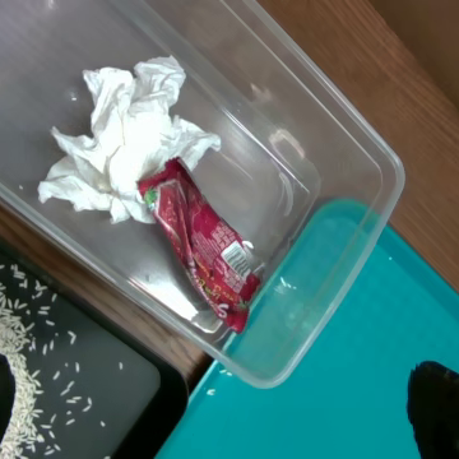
Check: the white tissue lies to the left of the end effector? True or false?
Answer:
true
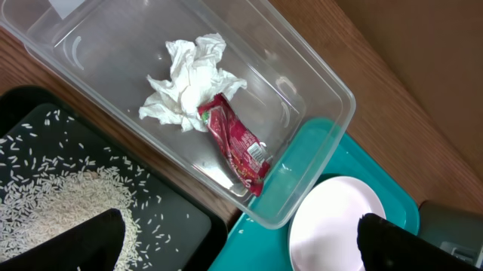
Check: the white tissue lies to the left of the end effector? True or false?
Answer:
true
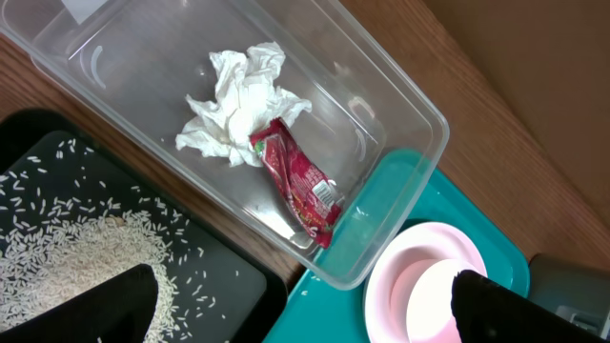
Check: the white tissue lies to the left of the end effector? True or false?
Answer:
true
